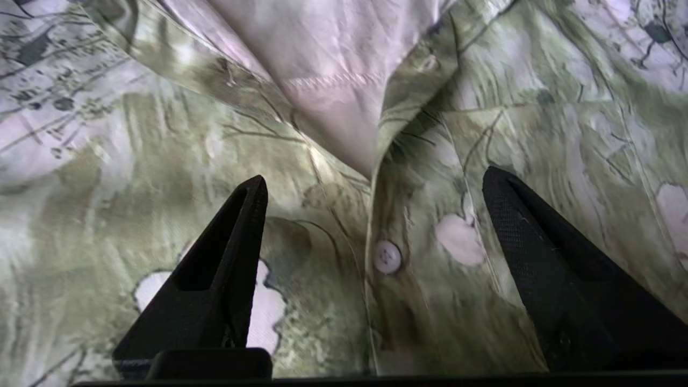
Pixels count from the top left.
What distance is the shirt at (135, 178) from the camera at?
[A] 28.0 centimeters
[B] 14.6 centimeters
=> [B] 14.6 centimeters
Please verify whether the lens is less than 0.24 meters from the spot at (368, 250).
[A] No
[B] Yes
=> [B] Yes
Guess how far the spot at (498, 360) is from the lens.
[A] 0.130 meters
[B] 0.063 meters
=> [A] 0.130 meters
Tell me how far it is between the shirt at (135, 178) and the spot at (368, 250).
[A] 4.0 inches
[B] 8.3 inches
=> [A] 4.0 inches
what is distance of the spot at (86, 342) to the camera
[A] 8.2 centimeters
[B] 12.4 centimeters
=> [B] 12.4 centimeters
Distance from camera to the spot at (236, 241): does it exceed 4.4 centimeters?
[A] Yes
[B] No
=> [A] Yes
